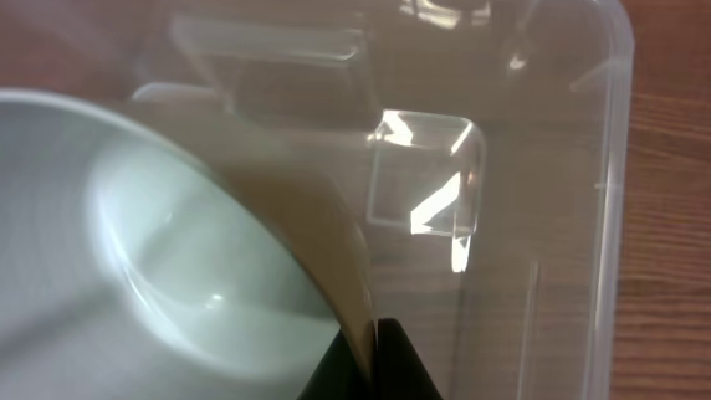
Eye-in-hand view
camera to the point at x=458, y=262 distance pls ~0.257 m
Looking from the camera, how much further away is the point at x=545, y=90 than the point at x=399, y=358? ~0.178 m
Is the point at x=188, y=399 or the point at x=509, y=352 the nearer one? the point at x=188, y=399
